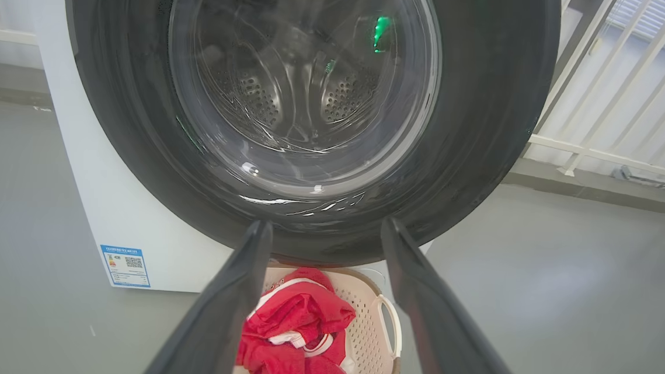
Please give distance of the surface at (131, 180) from the surface at (42, 253). Report lengths in cm.
I'd say 40.6 cm.
Pick the farther one: the surface at (409, 160) or the surface at (42, 253).
The surface at (42, 253) is farther.
Would the surface at (616, 203) be farther from the viewpoint than the surface at (131, 180)? Answer yes or no.
yes
Along the viewing direction, how far away is the surface at (309, 41) (cm)?
The surface at (309, 41) sits about 37.2 cm away.
